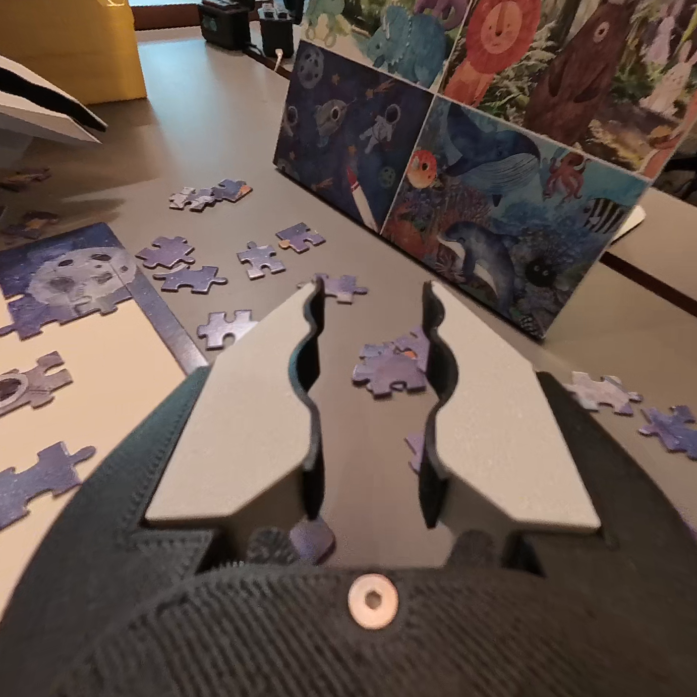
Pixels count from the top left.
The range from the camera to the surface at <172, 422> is 83 millimeters.
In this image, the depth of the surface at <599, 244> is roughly 225 millimeters.
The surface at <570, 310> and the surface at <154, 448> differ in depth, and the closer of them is the surface at <154, 448>.
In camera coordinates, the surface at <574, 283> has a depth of 240 millimeters.
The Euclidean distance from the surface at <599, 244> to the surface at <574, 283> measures 27 millimeters.
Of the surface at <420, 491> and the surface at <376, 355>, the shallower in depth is the surface at <420, 491>.
